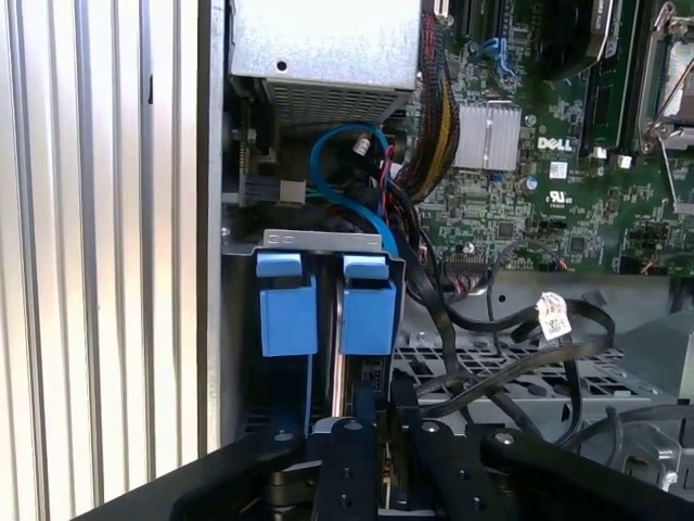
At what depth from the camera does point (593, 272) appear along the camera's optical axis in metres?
0.323

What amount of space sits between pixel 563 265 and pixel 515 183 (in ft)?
0.218

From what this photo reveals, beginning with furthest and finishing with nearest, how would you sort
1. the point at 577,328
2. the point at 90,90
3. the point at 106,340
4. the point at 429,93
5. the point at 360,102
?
the point at 577,328 → the point at 106,340 → the point at 90,90 → the point at 429,93 → the point at 360,102

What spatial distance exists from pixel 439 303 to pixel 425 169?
0.236 ft

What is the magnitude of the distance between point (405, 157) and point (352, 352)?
6.29 inches

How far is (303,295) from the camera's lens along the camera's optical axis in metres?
0.162

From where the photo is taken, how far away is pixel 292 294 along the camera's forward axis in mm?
161

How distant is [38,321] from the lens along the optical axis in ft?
0.992

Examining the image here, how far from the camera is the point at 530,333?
32.3 cm

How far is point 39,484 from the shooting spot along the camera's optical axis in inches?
12.60

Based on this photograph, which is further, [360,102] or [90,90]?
[90,90]

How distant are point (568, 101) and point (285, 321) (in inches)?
10.31

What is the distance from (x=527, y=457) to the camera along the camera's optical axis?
9.5 cm

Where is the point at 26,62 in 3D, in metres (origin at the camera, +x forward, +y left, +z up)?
(0.277, 0.210, 0.133)

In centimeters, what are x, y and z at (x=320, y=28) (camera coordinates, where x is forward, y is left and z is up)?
(14.0, 0.9, 7.8)

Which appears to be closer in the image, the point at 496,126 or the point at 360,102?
the point at 360,102

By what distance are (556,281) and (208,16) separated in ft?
0.974

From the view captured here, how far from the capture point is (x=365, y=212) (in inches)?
8.32

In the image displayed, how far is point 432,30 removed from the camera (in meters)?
0.210

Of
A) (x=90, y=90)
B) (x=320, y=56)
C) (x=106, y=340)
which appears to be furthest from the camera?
(x=106, y=340)

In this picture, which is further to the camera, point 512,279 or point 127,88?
point 512,279

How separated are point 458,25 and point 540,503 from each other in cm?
28.3

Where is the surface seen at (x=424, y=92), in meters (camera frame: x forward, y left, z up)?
(0.214, -0.038, 0.087)
